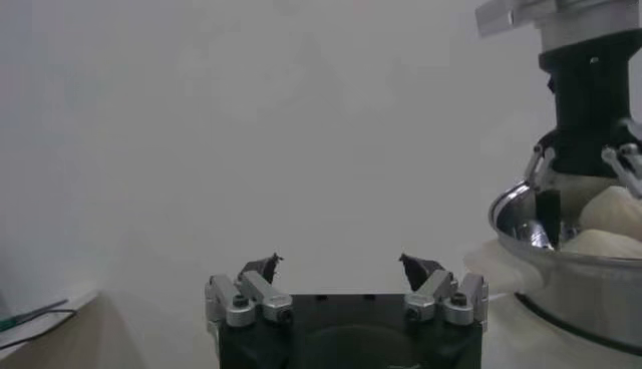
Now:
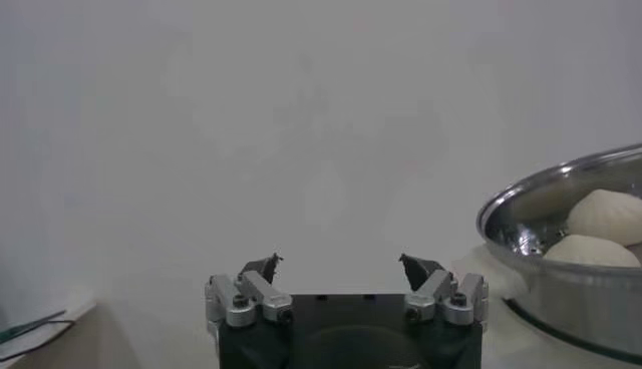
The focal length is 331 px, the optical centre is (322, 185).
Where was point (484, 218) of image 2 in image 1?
[495, 212]
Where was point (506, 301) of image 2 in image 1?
[519, 296]
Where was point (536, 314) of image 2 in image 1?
[549, 309]
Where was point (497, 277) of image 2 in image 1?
[511, 270]
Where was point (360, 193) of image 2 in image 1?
[367, 188]
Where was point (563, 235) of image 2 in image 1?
[575, 232]
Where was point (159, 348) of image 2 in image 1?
[161, 340]
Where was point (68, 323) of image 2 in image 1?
[70, 312]
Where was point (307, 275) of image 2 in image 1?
[311, 270]
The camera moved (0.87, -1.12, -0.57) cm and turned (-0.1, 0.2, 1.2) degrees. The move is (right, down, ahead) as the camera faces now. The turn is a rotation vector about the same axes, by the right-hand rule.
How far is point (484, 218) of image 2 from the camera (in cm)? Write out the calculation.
Same point in image 1: (495, 212)
Lens distortion: small
With the camera's turn undone = (495, 212) rotated by (0.1, -0.2, -1.2) degrees = (494, 208)
Parallax in x = 494 - 484 = 10 px
Pixels from centre = 494 - 322 = 172 px
Depth = (focal length · move right - pixels from centre · move ahead) / parallax = (331 · 0.87 - 172 · (-0.57)) / 10 = (287.97 - (-98.04)) / 10 = 386.01 / 10 = 38.6 cm
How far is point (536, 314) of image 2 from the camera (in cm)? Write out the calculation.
Same point in image 1: (549, 309)
Lens distortion: small
With the camera's turn undone = (549, 309) rotated by (0.1, -0.2, -1.2) degrees = (550, 303)
Parallax in x = 550 - 536 = 14 px
Pixels from centre = 550 - 322 = 228 px
Depth = (focal length · move right - pixels from centre · move ahead) / parallax = (331 · 0.87 - 228 · (-0.57)) / 14 = (287.97 - (-129.96)) / 14 = 417.93 / 14 = 29.9 cm
